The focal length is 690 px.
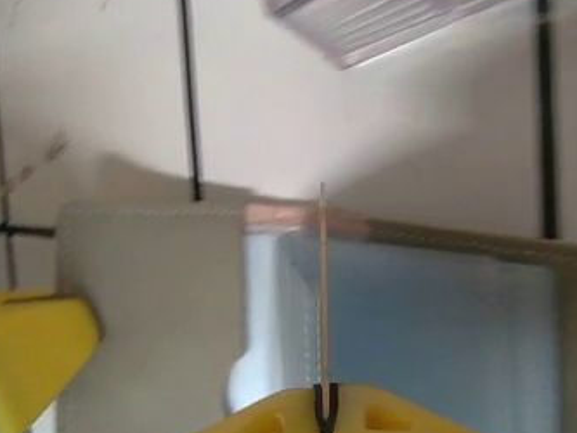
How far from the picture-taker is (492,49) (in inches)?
5.55

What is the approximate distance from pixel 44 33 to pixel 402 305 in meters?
0.154

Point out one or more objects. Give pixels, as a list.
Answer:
- thin credit card (323,291)

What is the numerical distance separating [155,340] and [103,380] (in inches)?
0.86

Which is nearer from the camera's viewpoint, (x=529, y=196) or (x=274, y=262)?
(x=529, y=196)

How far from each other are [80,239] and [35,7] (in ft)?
0.280

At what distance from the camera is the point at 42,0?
22.8cm

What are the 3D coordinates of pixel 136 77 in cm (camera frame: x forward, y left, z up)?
(20.7, 4.6, 4.2)

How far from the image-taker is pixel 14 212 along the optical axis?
0.256m

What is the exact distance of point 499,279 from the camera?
148mm

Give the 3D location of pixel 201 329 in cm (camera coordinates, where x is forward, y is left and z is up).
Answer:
(19.1, 2.4, -3.1)

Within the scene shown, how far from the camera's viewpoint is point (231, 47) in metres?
0.183

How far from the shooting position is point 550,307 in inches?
5.59

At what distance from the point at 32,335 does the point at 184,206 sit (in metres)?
0.052

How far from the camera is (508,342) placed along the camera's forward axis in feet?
0.489

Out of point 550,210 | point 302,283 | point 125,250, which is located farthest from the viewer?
point 125,250

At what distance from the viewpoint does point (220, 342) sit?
18.9cm

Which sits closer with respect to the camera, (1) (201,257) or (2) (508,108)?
(2) (508,108)
